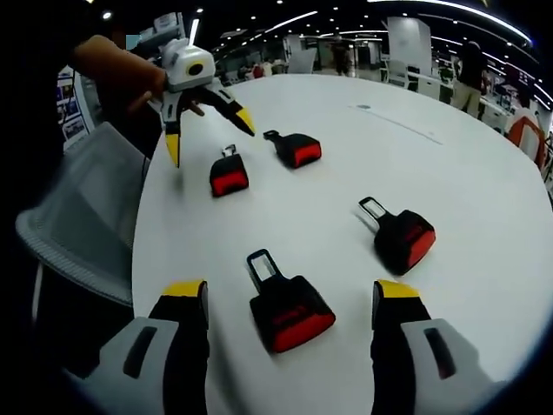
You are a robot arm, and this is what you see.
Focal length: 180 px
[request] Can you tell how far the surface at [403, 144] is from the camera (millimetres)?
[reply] That's 279 mm.
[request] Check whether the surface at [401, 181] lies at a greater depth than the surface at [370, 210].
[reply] yep
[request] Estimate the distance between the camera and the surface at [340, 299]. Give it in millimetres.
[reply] That's 132 mm.
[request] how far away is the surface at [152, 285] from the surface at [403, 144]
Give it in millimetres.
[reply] Close to 461 mm.
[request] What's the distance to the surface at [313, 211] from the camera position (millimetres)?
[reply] Maybe 206 mm.
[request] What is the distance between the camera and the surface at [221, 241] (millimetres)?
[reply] Estimated at 199 mm.
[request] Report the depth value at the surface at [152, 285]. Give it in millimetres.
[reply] 167 mm.
